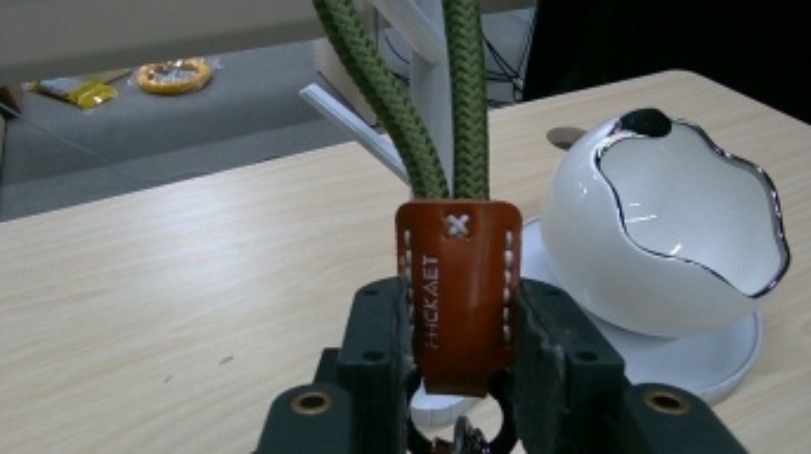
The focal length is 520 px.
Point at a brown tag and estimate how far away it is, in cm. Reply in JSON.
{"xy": [455, 232], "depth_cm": 9.7}
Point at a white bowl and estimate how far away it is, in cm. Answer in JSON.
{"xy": [665, 235], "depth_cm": 33.4}
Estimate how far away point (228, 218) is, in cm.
39.2
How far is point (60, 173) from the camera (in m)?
1.524
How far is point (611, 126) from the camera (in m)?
0.272
